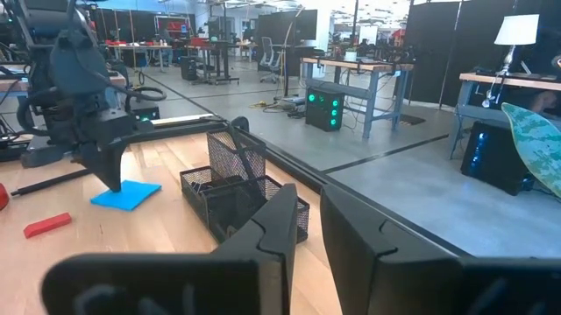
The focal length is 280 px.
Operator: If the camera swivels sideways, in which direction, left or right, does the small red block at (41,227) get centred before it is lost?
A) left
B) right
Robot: A
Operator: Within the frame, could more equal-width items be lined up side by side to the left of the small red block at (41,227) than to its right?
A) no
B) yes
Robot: A
